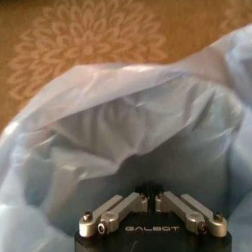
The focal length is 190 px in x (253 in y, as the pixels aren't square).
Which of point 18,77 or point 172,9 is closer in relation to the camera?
point 18,77

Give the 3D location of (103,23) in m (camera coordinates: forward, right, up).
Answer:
(0.605, -0.069, 0.238)

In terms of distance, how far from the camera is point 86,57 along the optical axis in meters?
0.557

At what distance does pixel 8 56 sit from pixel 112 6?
1.098ft

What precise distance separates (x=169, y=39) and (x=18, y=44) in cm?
45.3

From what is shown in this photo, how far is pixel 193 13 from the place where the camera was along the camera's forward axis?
0.594 meters

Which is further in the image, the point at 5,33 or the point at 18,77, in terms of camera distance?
the point at 5,33

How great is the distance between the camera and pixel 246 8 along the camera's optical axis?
0.586 m

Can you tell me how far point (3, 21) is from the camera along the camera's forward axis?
2.115 feet

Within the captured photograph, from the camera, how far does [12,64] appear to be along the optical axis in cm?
56.8

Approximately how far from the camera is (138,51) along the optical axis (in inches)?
21.67

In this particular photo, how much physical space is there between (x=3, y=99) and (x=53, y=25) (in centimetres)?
22.6

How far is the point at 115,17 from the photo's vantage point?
2.003 feet

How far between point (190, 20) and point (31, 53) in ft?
1.570

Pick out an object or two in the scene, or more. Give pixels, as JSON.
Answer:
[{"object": "garbage bag", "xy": [121, 134]}]

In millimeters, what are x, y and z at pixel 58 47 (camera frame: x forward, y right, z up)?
(580, -197, 173)

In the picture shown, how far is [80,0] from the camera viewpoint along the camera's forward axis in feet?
2.151
